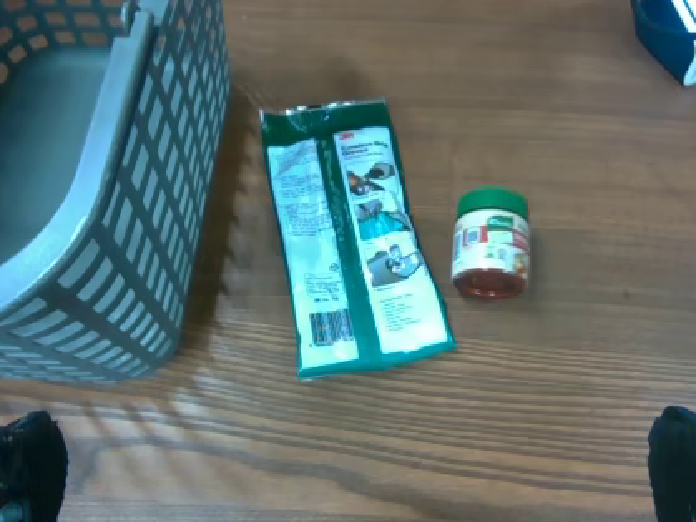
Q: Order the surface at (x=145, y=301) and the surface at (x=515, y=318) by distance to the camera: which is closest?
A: the surface at (x=145, y=301)
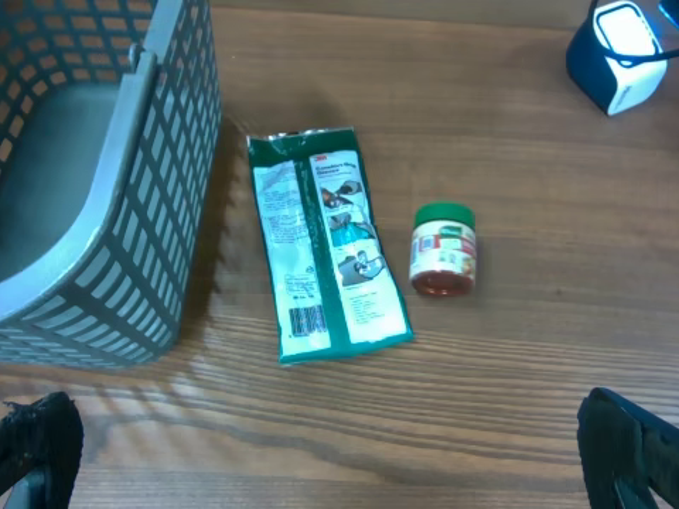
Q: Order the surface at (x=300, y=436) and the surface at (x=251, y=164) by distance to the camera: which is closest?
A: the surface at (x=300, y=436)
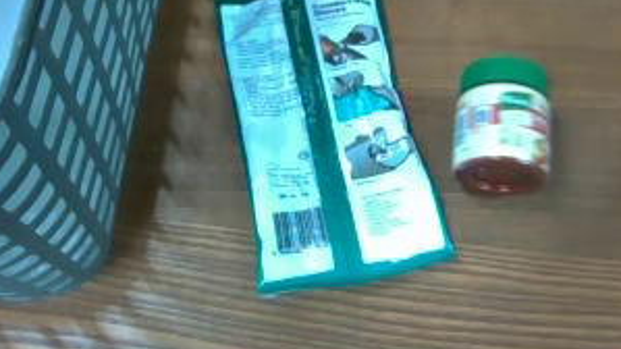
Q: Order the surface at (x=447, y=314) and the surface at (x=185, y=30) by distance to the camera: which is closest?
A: the surface at (x=447, y=314)
